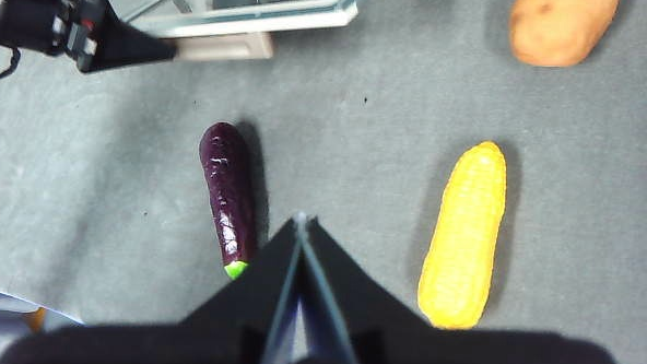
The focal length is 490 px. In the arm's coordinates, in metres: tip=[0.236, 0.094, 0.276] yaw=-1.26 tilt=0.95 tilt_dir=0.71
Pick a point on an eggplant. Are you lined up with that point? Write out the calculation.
Eggplant: pixel (228, 190)
Going straight down, the gripper lands at: (473, 324)
Error right in the picture ≈ -0.202 m
Error up in the picture ≈ 0.124 m
Picture right, in the arm's axes = (cos(yaw), sin(yaw)) = (cos(-1.26), sin(-1.26)) = (0.306, -0.952)
Picture up, in the arm's axes = (-sin(yaw), cos(yaw)) = (0.952, 0.306)
Move = error right × picture right + error up × picture up = -0.202 × (0.306, -0.952) + 0.124 × (0.952, 0.306) = (0.056, 0.230) m
Goal = tip + move = (0.236, 0.094) + (0.056, 0.230) = (0.292, 0.324) m
Length of the move = √(0.056² + 0.230²) = 0.237 m
Lined up (within 0.02 m)? 0.237 ≥ 0.02, so no
